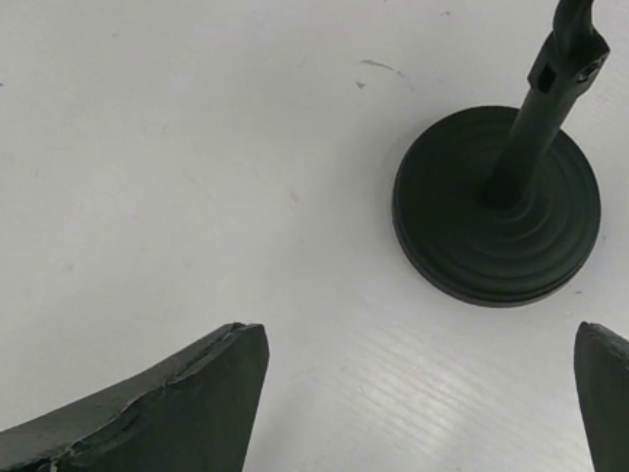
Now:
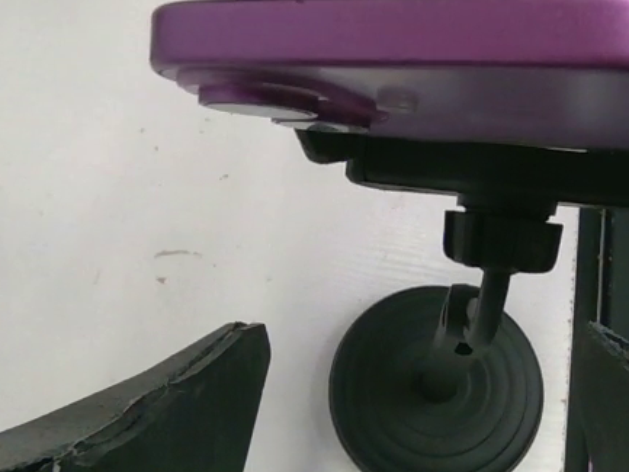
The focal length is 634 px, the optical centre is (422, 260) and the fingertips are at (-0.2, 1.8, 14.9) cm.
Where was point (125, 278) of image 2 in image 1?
[329, 71]
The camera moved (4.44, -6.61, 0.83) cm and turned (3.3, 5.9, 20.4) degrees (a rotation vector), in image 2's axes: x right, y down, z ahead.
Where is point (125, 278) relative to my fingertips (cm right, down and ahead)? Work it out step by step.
Match in image 1: (329, 71)
Lens distortion: small
Without the rotation = (329, 71) rotated by (-3.3, -5.9, -20.4) degrees = (209, 161)
Shift in y = 161 − 278 = -117 px
Pixels from centre = 161 − 260 = -99 px
Depth = (focal length × move down − pixels from centre × move ahead) / shift = (634 × (-6.61) − (-99) × 0.83) / (-117) = (-4190.74 − (-82.17)) / (-117) = -4108.57 / (-117) = 35.1 cm
Right of the camera = (x − centre x) × depth / focal length = (125 − 422) × 35.1 / 634 = -16.4 cm
Down from the camera = (y − centre y) × depth / focal length = (278 − 260) × 35.1 / 634 = 1.0 cm
From the fingertips = (right, down, depth) − fingertips = (-16.4, 1.0, 35.1) − (-0.2, 1.8, 14.9) = (-16.2, -0.8, 20.2) cm
Between the fingers? no
